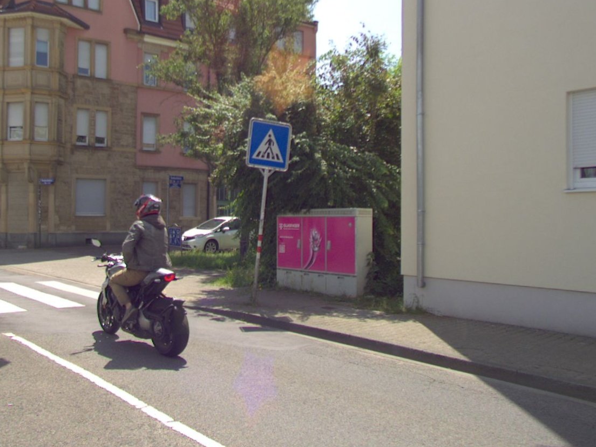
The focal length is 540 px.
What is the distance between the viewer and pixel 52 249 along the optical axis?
1841 centimetres

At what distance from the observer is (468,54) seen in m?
8.43

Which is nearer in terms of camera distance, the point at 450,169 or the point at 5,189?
the point at 450,169

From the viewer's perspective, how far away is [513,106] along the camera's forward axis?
8.04 meters

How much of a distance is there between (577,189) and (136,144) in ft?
75.6

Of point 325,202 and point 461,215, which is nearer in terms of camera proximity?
point 461,215

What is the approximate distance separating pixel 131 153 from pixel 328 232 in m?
19.1

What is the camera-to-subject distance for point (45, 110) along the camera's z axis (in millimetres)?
23417

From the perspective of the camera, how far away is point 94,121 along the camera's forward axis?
2551cm

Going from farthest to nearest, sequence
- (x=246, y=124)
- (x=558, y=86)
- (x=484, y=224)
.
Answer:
(x=246, y=124) → (x=484, y=224) → (x=558, y=86)

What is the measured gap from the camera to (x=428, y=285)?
894cm

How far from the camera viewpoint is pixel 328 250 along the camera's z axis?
10.4m

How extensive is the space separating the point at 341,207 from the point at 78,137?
18.9 m

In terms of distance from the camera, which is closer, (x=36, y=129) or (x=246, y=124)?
(x=246, y=124)

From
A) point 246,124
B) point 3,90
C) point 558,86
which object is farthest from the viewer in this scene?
point 3,90

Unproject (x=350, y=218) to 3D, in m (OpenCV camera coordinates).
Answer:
(0.92, -0.09, 10.06)

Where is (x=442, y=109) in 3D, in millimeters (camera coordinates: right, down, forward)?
(2172, -1706, 8720)

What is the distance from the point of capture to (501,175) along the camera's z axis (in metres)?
8.17

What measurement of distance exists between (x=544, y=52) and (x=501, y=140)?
122cm

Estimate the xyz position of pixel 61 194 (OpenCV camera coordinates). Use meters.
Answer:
(-11.29, -1.34, 24.41)

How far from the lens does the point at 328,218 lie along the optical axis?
1038 centimetres

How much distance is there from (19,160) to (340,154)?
18.7 m

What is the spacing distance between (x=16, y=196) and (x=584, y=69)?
23063mm
